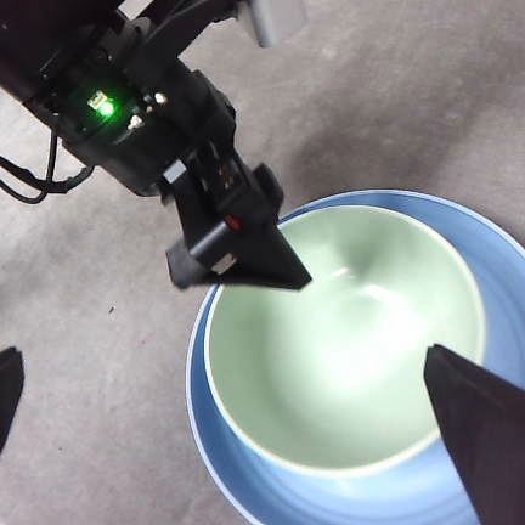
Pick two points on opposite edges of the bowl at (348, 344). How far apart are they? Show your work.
Actual size ≈ 14.0 cm
Edges: (249, 445), (446, 240)
Apparent size = √((446 − 249)² + (445 − 240)²) = 284 px
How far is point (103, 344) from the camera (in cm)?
39.5
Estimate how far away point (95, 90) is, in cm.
21.7
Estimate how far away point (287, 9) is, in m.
0.223
